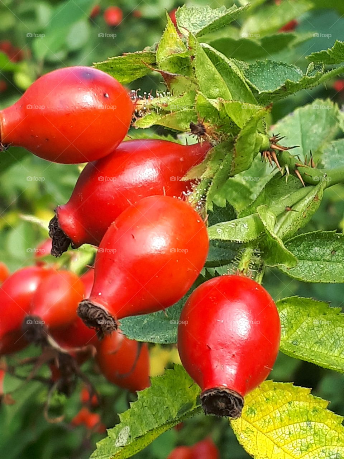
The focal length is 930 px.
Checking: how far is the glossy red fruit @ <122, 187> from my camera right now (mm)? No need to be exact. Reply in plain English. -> The camera sees the glossy red fruit @ <122, 187> at a depth of 127 millimeters.
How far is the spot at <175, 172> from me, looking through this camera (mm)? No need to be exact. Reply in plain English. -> In camera coordinates, the spot at <175, 172> has a depth of 130 millimeters.
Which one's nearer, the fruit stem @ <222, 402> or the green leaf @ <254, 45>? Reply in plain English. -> The nearer to the camera, of the fruit stem @ <222, 402> and the green leaf @ <254, 45>, is the fruit stem.
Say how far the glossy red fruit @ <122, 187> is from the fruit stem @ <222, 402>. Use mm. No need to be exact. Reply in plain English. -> Going straight from the glossy red fruit @ <122, 187> to the fruit stem @ <222, 402> covers 32 millimeters.
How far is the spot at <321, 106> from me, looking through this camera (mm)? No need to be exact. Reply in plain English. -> The spot at <321, 106> sits 195 millimeters from the camera.
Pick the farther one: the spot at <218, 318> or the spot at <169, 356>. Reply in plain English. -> Depth comparison of the spot at <218, 318> and the spot at <169, 356>: the farther is the spot at <169, 356>.
